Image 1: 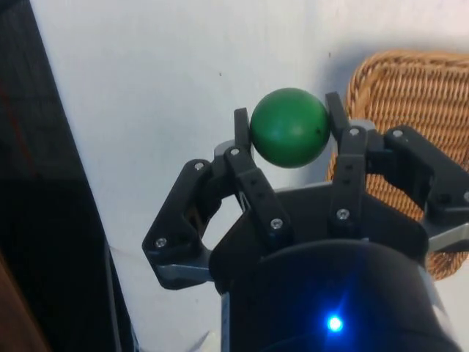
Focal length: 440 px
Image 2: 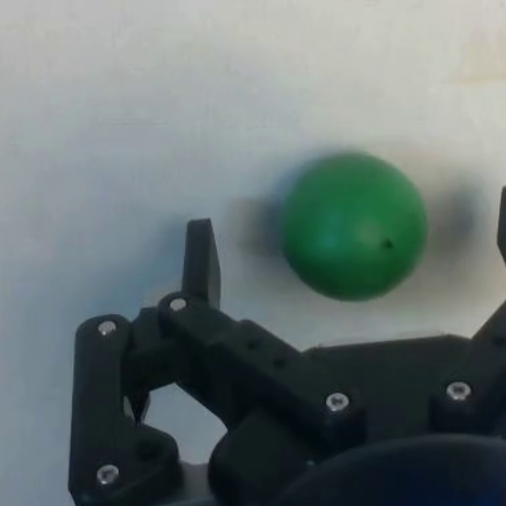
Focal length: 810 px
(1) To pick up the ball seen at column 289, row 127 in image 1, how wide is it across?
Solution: 3.6 centimetres
